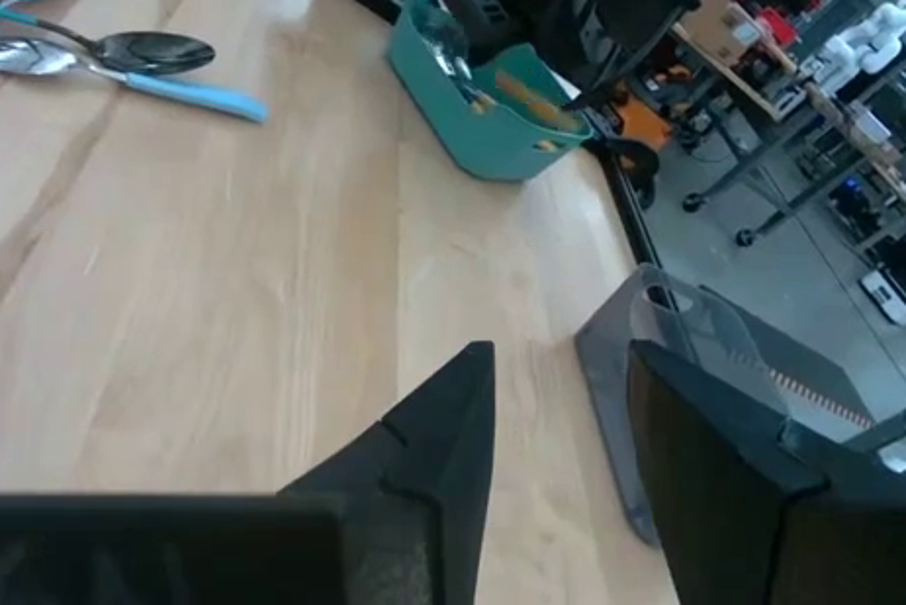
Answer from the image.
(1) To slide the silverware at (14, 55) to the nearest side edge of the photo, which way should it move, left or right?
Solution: left
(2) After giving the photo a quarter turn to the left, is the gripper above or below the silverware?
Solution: above
